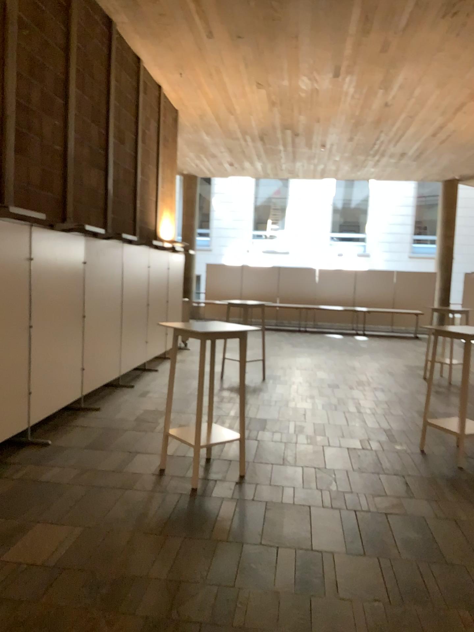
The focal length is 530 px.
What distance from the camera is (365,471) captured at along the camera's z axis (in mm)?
4402

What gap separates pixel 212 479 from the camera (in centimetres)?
406

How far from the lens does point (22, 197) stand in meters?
4.75

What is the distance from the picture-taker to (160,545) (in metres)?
3.05

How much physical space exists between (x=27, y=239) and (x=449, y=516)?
3980 mm

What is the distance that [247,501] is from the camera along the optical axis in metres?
3.73

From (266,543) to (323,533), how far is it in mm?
398

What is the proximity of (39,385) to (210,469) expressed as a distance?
5.95 ft

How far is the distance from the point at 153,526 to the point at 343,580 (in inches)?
46.6

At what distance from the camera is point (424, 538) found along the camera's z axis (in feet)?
10.9

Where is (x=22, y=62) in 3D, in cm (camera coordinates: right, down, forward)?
(-188, -217, 467)

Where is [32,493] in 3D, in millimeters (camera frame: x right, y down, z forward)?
(-1398, 1266, 3639)

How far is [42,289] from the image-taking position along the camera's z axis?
4.83m

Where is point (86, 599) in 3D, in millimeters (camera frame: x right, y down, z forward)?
(-713, 1387, 2531)

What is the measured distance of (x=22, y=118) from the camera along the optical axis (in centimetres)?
469

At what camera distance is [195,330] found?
13.2 feet

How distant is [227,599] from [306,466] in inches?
77.4
